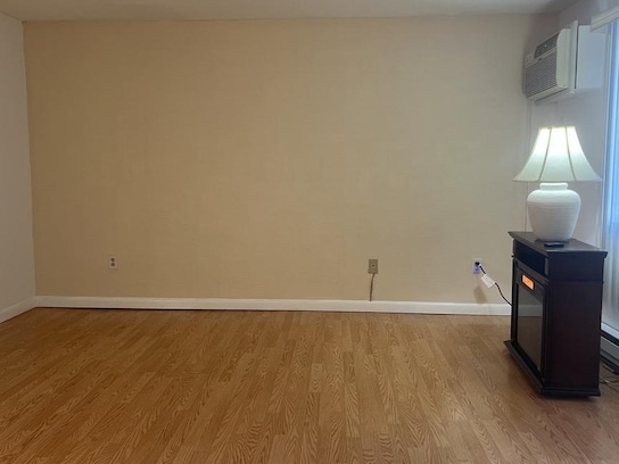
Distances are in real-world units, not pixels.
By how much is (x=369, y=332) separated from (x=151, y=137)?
2.27 metres

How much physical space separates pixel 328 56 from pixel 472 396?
261cm

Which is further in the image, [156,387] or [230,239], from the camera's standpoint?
[230,239]

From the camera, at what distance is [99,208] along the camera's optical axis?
3.95 meters

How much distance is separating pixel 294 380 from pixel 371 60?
2.44 meters

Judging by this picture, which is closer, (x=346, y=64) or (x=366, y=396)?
(x=366, y=396)

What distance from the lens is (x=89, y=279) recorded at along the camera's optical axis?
4.02 meters

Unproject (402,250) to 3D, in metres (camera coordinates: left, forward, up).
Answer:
(-0.73, 3.84, -0.15)

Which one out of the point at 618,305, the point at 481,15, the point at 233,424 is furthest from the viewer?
the point at 481,15

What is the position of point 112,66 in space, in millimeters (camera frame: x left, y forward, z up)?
(1560, 3821, 1309)

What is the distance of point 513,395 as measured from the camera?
8.13 feet

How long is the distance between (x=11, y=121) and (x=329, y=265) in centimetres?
270

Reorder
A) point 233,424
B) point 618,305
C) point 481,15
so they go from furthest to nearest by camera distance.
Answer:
1. point 481,15
2. point 618,305
3. point 233,424

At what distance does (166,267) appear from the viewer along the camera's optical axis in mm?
3976

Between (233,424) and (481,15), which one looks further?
(481,15)

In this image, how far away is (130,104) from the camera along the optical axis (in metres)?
3.85

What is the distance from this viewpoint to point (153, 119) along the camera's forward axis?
12.6 feet

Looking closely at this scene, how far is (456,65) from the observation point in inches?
145

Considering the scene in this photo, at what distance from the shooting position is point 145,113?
3850 millimetres

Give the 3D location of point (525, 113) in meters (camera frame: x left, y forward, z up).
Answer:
(-1.64, 3.67, 0.90)

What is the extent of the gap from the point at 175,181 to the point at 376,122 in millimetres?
1656

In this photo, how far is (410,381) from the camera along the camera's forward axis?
104 inches

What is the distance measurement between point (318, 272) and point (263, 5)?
202 cm
